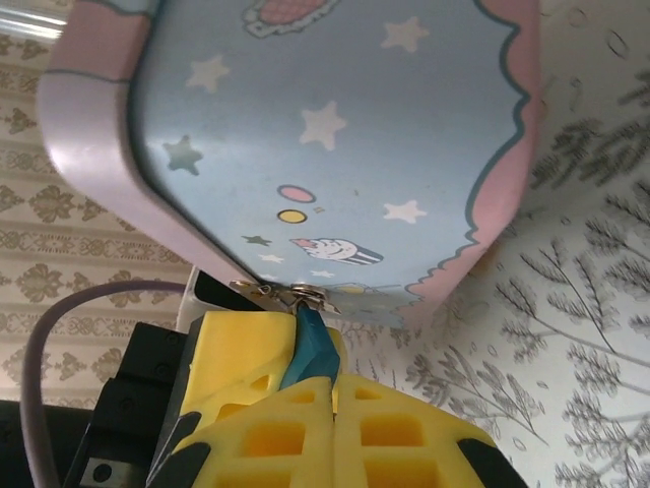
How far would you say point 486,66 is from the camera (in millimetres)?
54

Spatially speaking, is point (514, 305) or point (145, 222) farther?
point (514, 305)

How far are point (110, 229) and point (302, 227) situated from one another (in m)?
0.756

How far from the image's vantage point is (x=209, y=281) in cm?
19.6

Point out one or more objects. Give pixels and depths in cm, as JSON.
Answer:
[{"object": "silvery clasp", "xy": [296, 296], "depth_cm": 13.1}, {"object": "padlock", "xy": [311, 351], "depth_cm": 10.9}]

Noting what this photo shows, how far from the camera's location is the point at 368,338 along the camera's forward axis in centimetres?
31.5

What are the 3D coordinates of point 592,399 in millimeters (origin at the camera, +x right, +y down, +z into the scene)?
(84, 49, 124)

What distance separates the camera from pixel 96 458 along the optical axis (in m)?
0.148

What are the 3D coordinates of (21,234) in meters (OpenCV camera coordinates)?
(-0.537, -0.016, 0.687)

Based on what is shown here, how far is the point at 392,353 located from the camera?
26.9 centimetres

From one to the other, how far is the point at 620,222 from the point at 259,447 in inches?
4.82

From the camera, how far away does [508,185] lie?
0.197 feet

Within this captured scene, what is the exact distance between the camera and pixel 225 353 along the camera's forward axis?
11.9cm

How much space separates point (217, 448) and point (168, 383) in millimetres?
116

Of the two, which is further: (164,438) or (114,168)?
(164,438)

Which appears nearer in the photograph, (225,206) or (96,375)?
(225,206)

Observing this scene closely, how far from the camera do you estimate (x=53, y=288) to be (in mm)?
693

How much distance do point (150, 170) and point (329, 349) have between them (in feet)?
0.220
